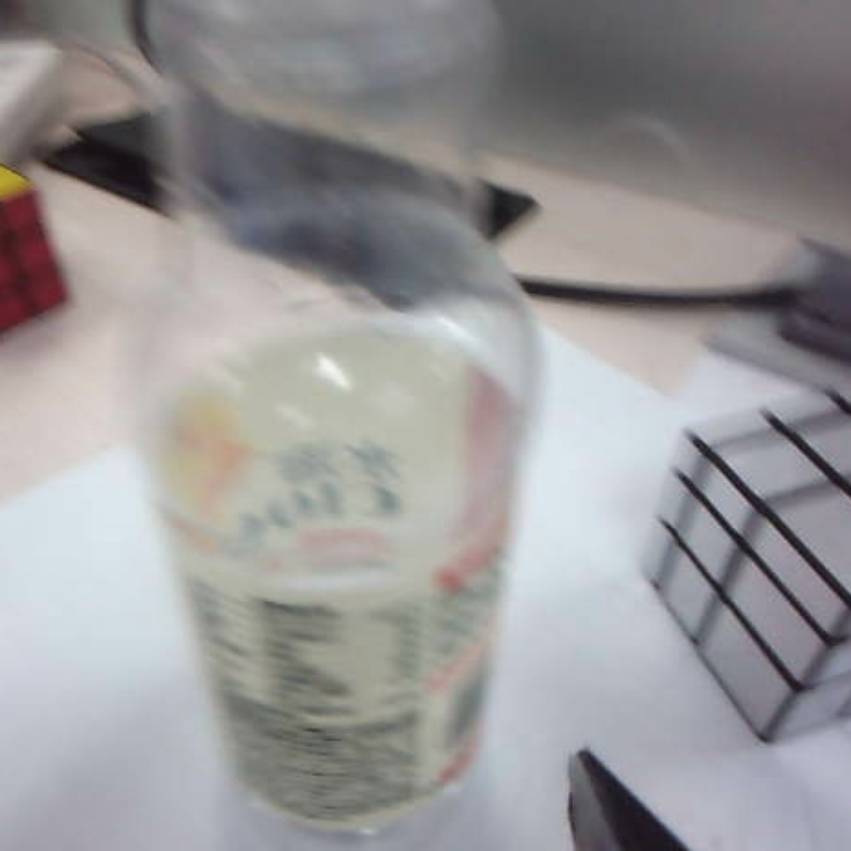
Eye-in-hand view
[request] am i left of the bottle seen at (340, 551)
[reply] yes
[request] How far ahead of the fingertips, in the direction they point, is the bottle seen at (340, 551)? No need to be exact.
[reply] 3 cm
